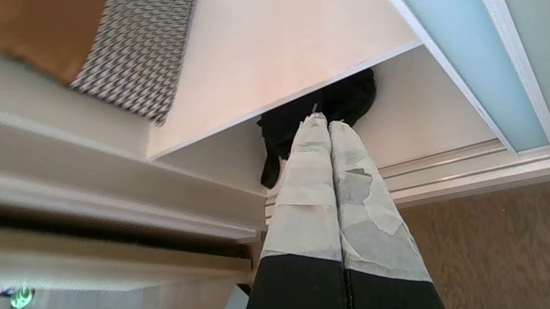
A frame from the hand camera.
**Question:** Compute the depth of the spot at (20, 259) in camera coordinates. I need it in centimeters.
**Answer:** 86.5 centimeters

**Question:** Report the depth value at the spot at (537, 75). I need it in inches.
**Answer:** 19.5 inches

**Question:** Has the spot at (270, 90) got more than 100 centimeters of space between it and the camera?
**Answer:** nope

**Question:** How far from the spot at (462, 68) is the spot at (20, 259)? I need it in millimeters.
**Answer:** 977 millimeters

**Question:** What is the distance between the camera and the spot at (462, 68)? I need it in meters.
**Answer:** 0.548 meters

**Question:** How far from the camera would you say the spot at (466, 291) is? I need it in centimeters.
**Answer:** 89.0 centimeters

